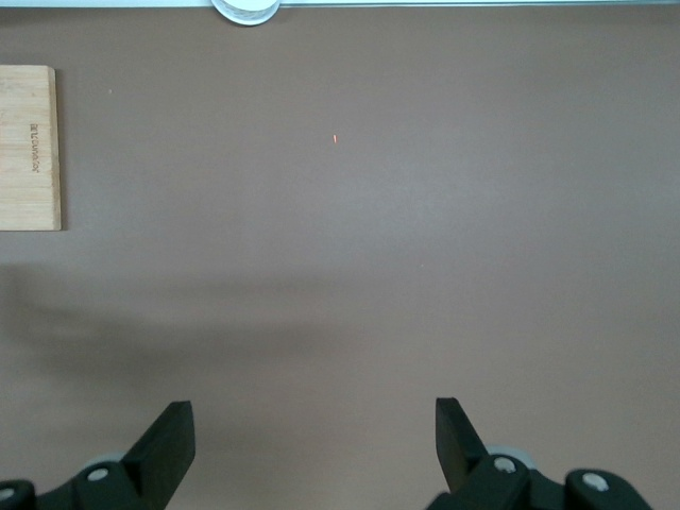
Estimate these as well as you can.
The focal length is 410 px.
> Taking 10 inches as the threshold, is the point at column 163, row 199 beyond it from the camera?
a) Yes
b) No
a
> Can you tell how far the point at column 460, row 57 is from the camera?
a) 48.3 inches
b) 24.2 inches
b
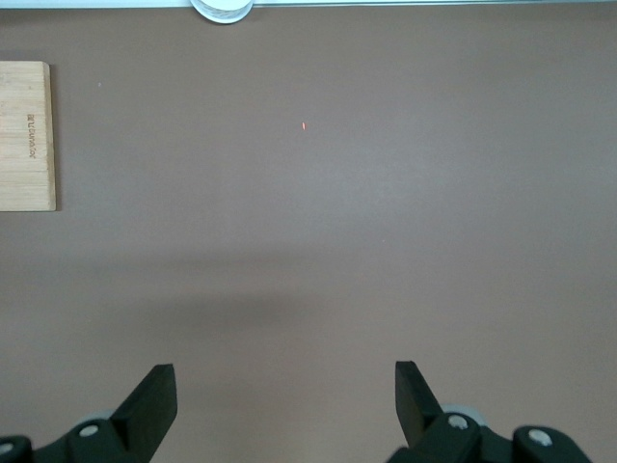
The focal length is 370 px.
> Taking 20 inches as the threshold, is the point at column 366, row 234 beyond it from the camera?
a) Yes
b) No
a
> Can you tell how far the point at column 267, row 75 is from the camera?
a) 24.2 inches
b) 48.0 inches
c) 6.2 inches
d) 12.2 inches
a
